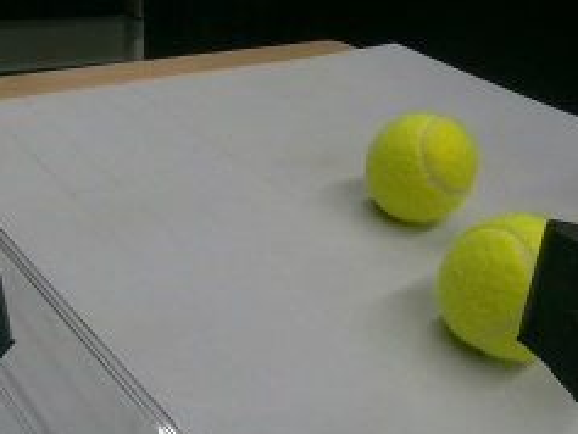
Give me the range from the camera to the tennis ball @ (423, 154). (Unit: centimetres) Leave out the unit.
30.0
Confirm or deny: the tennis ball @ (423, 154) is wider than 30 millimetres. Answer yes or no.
Yes.
